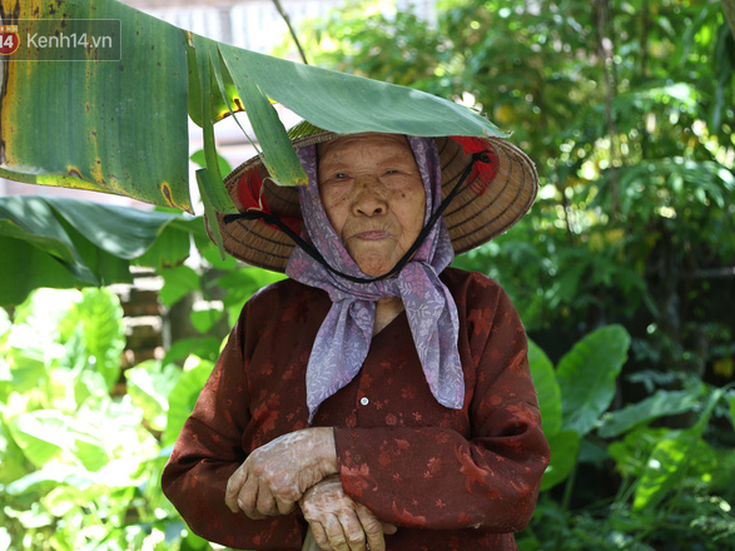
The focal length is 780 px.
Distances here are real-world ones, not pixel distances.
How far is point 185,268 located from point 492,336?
1.62m

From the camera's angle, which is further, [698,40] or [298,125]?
[698,40]

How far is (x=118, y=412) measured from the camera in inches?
141

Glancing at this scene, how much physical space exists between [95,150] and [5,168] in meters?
0.12

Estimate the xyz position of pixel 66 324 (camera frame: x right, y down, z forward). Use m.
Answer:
(-1.66, 0.27, 4.31)

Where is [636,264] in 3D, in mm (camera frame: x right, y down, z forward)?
(1416, -56, 4075)

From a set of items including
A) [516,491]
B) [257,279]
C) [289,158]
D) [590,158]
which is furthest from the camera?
[590,158]

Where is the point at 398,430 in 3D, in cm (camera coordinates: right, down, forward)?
(6, 29, 144)

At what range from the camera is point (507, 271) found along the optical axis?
4016mm

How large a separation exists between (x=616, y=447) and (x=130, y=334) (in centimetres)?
305

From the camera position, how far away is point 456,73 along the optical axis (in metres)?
4.10

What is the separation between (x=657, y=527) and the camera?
3125mm

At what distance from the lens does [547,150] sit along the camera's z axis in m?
4.43

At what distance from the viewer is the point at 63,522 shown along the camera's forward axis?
3.52 metres

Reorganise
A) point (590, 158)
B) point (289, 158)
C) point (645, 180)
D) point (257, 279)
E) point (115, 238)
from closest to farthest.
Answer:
point (289, 158), point (115, 238), point (257, 279), point (645, 180), point (590, 158)

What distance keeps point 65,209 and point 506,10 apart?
2.75 meters

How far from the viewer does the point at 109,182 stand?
110cm

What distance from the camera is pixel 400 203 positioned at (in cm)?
164

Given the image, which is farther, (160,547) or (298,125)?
(160,547)

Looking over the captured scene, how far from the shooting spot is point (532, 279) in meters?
4.11

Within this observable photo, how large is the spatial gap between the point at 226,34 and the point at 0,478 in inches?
220

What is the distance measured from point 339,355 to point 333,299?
145 mm
